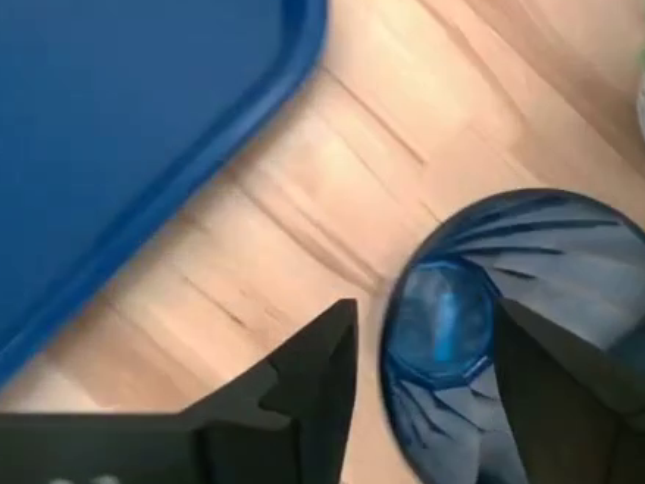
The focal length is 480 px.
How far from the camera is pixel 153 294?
226 mm

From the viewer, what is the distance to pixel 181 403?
0.731 feet

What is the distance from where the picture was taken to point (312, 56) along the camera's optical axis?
8.65 inches

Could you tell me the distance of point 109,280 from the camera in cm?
22.7

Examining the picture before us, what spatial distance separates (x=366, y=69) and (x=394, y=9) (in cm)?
3.6

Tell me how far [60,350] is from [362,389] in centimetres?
13.5

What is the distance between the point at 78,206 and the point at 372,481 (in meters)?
0.184

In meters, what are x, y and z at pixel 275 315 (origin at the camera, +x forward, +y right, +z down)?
(0.226, -0.021, 0.034)

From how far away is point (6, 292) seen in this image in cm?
22.4

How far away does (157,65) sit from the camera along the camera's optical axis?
23.4cm

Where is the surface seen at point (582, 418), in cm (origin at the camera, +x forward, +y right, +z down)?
(6.4, 3.7, 2.5)

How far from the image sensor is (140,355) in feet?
0.735

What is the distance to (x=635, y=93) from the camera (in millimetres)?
239

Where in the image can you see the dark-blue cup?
(567, 274)

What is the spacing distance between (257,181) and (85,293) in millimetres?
88
